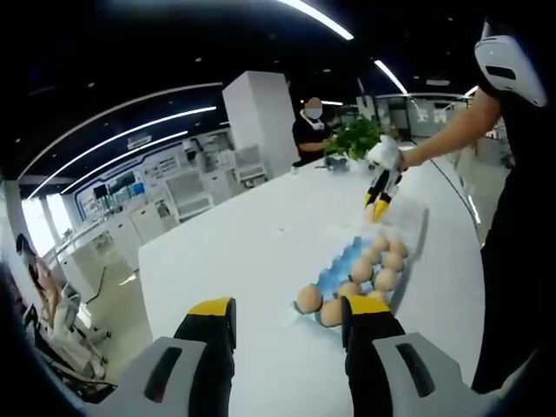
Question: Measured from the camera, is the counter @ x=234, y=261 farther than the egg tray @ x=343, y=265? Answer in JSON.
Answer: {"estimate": true}

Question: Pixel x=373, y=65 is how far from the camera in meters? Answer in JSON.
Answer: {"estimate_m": 3.349}

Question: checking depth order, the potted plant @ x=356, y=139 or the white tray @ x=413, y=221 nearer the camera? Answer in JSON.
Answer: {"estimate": "white tray"}

